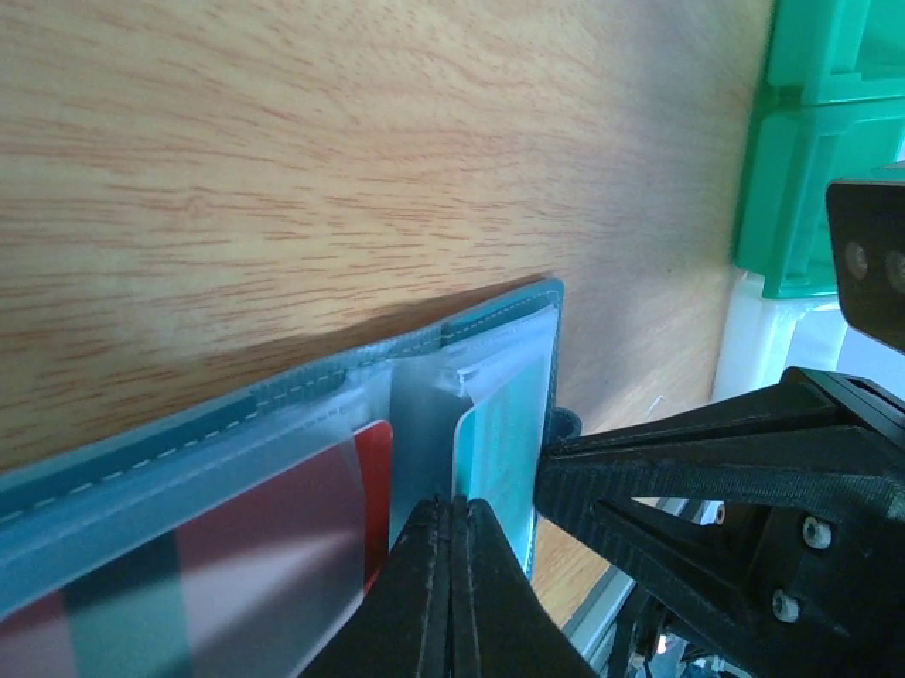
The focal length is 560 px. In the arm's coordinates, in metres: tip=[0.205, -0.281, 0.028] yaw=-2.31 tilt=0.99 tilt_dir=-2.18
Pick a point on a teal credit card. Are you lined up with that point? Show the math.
Teal credit card: pixel (506, 424)
Going straight down, the gripper lands at: (364, 490)
Offset right in the image ~ 0.025 m
Offset up in the image ~ 0.008 m
Image right, in the arm's axes = (cos(yaw), sin(yaw)) = (cos(-2.31), sin(-2.31)) = (-0.674, -0.739)
Image up, in the arm's axes = (-sin(yaw), cos(yaw)) = (0.739, -0.674)
Move = offset right * image right + offset up * image up = 0.025 * (-0.674, -0.739) + 0.008 * (0.739, -0.674) = (-0.011, -0.024) m
New position = tip + move = (0.205, -0.281) + (-0.011, -0.024) = (0.194, -0.305) m
Distance to move = sqrt((-0.011)**2 + (-0.024)**2) = 0.026 m
Lined up (within 0.02 m)? 0.026 >= 0.02, so no
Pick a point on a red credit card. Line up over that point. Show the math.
Red credit card: pixel (369, 473)
Going straight down, the gripper lands at: (364, 490)
Offset right in the image ~ -0.011 m
Offset up in the image ~ 0.015 m
Image right, in the arm's axes = (cos(yaw), sin(yaw)) = (cos(-2.31), sin(-2.31)) = (-0.674, -0.739)
Image up, in the arm's axes = (-sin(yaw), cos(yaw)) = (0.739, -0.674)
Move = offset right * image right + offset up * image up = -0.011 * (-0.674, -0.739) + 0.015 * (0.739, -0.674) = (0.018, -0.002) m
New position = tip + move = (0.205, -0.281) + (0.018, -0.002) = (0.223, -0.283) m
Distance to move = sqrt(0.018**2 + (-0.002)**2) = 0.018 m
Lined up to begin with (within 0.02 m)? 0.018 < 0.02, so yes
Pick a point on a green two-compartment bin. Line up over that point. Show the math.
Green two-compartment bin: pixel (827, 141)
Going straight down, the gripper lands at: (364, 490)
Offset right in the image ~ 0.334 m
Offset up in the image ~ 0.064 m
Image right, in the arm's axes = (cos(yaw), sin(yaw)) = (cos(-2.31), sin(-2.31)) = (-0.674, -0.739)
Image up, in the arm's axes = (-sin(yaw), cos(yaw)) = (0.739, -0.674)
Move = offset right * image right + offset up * image up = 0.334 * (-0.674, -0.739) + 0.064 * (0.739, -0.674) = (-0.178, -0.290) m
New position = tip + move = (0.205, -0.281) + (-0.178, -0.290) = (0.027, -0.571) m
Distance to move = sqrt((-0.178)**2 + (-0.290)**2) = 0.340 m
Lined up to begin with (within 0.02 m)? 0.340 >= 0.02, so no
